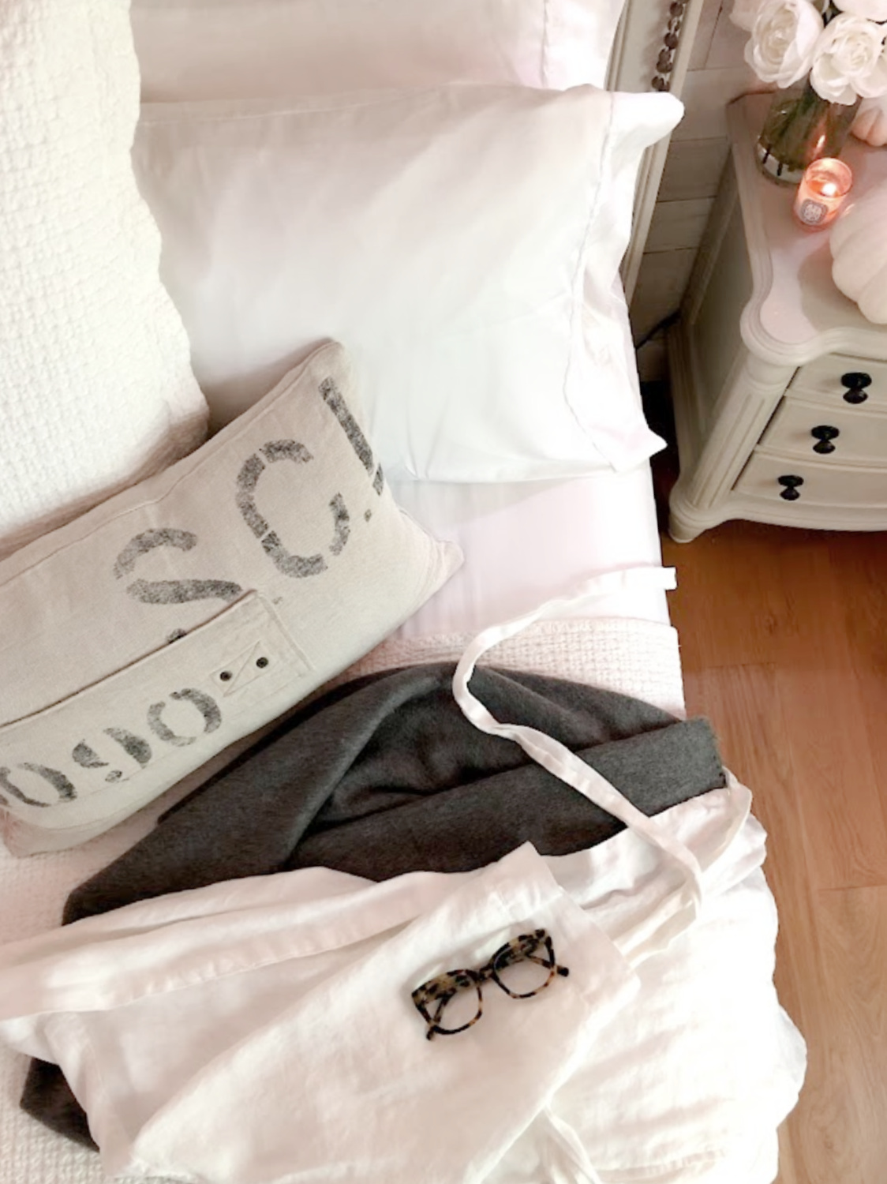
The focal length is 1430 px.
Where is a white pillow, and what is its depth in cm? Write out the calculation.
Position in the image: (418, 265)
Edges: (139, 180), (622, 327)
Size in the image = sqrt((622 - 139)**2 + (327 - 180)**2) = 505 px
Physical size ~ 46.6 cm
Distance from the camera = focal length * physical size / size in the image = 1430 * 46.6 / 505 = 132.0 cm
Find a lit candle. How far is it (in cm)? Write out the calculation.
Position in the image: (822, 192)
Edges: (804, 229), (837, 160)
Size in the image = sqrt((837 - 804)**2 + (229 - 160)**2) = 76 px
Physical size ~ 8.7 cm
Distance from the camera = focal length * physical size / size in the image = 1430 * 8.7 / 76 = 163.7 cm
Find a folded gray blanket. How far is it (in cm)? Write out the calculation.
Position in the image: (400, 796)
Edges: (64, 914), (704, 720)
Size in the image = sqrt((704 - 64)**2 + (914 - 720)**2) = 669 px
Physical size ~ 64.7 cm
Distance from the camera = focal length * physical size / size in the image = 1430 * 64.7 / 669 = 138.3 cm
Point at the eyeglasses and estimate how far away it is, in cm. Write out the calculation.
Position in the image: (503, 968)
Edges: (421, 1015), (553, 949)
Size in the image = sqrt((553 - 421)**2 + (1015 - 949)**2) = 148 px
Physical size ~ 13.5 cm
Distance from the camera = focal length * physical size / size in the image = 1430 * 13.5 / 148 = 130.4 cm
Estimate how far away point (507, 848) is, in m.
1.358
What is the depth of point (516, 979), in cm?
131.7
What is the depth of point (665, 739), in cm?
139.4
